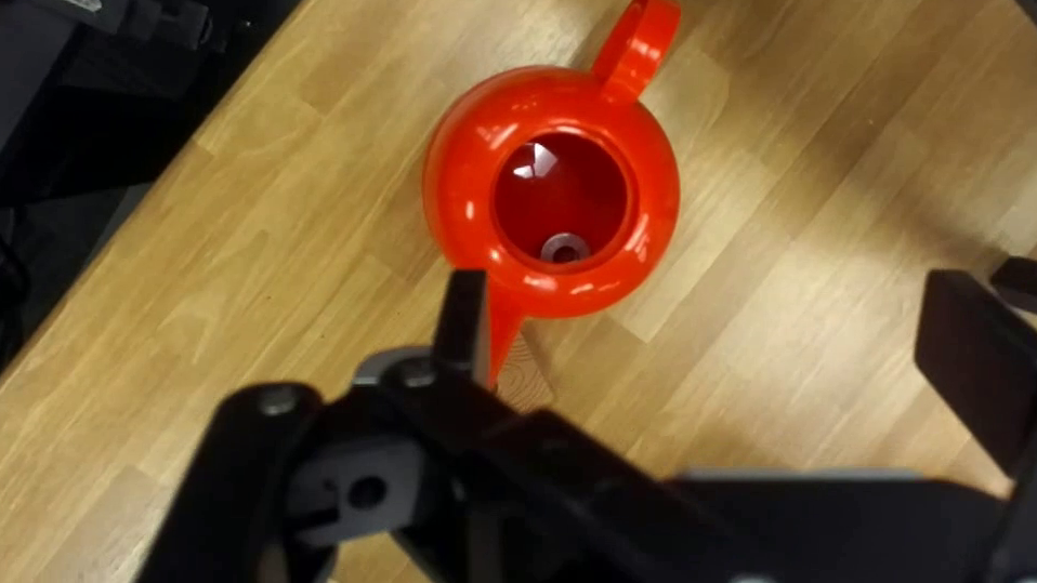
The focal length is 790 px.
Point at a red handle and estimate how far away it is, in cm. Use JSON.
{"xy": [633, 50], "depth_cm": 28.2}
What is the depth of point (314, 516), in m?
0.111
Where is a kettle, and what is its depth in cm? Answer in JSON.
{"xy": [552, 177], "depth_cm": 36.1}
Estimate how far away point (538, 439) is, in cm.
9.3
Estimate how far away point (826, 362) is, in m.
0.400
